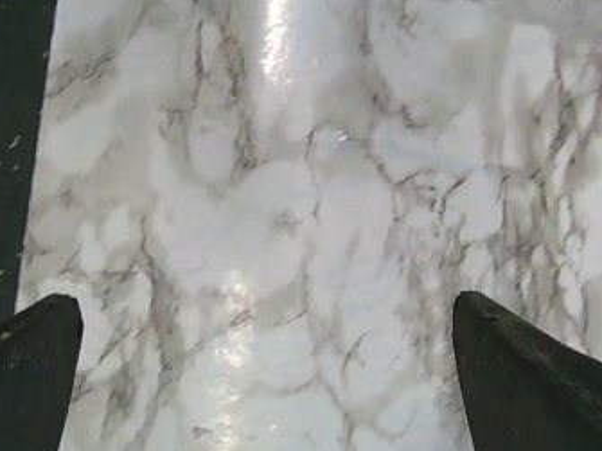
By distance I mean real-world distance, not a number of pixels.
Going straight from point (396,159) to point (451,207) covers 0.046 m.
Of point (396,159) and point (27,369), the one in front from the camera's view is point (27,369).
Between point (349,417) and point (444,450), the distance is 0.067 m.
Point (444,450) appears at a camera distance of 0.441 m.
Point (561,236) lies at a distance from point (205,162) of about 0.227 m.
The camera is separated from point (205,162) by 0.394 m.
